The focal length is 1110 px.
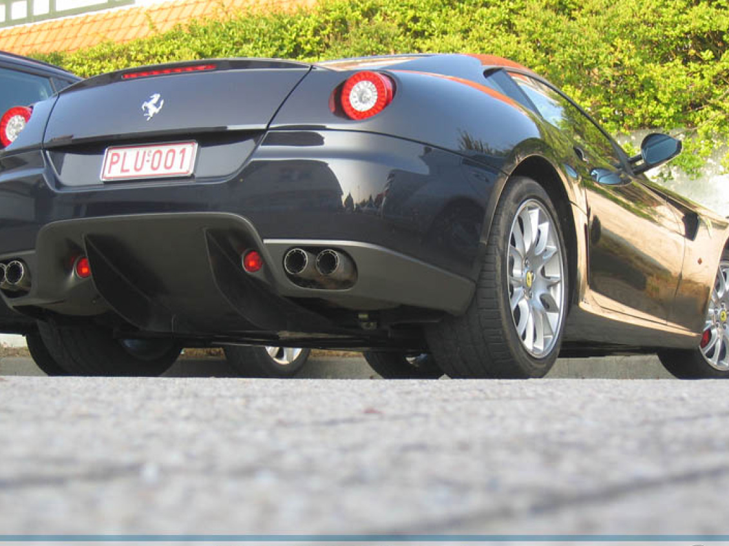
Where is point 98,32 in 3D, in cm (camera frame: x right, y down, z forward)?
(-339, -307, 1416)

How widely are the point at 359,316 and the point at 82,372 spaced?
4.72 ft

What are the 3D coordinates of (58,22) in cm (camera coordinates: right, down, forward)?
(-455, -372, 1648)

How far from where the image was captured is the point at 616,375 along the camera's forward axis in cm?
696

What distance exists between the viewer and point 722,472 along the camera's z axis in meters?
1.65

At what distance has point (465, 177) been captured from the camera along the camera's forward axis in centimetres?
371

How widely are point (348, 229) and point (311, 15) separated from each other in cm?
754

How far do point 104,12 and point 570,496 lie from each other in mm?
15858

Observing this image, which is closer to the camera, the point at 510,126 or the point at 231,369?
the point at 510,126

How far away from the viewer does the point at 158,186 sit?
12.1ft

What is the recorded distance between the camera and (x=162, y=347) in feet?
16.8

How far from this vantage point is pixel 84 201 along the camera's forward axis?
379 cm

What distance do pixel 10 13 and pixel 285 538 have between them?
1781 cm

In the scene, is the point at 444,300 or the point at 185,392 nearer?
the point at 185,392

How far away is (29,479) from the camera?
1.52m

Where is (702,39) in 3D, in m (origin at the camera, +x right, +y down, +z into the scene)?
(2.74, -1.89, 9.01)

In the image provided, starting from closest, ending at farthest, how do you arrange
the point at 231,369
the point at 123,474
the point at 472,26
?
the point at 123,474
the point at 231,369
the point at 472,26

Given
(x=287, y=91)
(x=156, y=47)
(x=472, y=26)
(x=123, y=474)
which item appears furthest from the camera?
(x=156, y=47)

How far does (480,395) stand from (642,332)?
2.40 metres

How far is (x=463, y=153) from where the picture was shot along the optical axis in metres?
3.73

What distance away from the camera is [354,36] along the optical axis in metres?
10.2

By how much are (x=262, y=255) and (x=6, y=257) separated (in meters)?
1.11

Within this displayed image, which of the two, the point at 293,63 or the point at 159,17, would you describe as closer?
the point at 293,63
